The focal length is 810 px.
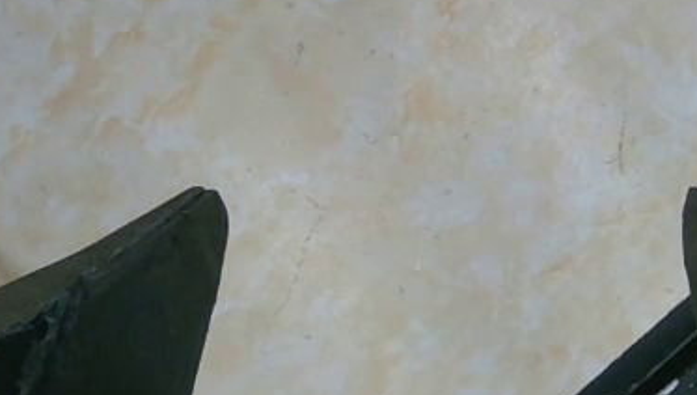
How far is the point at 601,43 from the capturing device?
1.279 feet

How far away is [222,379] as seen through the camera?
388 mm

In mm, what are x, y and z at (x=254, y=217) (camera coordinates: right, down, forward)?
(-41, 8, 376)

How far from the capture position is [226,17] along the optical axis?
1.164 ft

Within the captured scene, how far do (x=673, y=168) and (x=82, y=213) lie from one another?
11.40 inches

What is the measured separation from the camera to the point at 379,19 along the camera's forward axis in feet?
1.205

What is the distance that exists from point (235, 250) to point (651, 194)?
0.214 m

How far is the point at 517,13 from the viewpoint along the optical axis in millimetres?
379

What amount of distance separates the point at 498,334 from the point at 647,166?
11.7 cm

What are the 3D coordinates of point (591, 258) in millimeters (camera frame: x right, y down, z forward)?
(127, 32, 413)

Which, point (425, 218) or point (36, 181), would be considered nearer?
point (36, 181)

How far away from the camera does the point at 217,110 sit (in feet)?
1.190

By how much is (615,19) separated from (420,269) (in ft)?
0.522

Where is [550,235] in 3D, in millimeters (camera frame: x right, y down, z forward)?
(104, 19, 406)

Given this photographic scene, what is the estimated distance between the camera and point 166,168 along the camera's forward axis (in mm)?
364

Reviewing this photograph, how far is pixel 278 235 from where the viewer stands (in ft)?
1.245

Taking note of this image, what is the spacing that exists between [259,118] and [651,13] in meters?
0.204

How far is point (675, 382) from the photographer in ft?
1.438

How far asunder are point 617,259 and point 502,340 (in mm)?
74
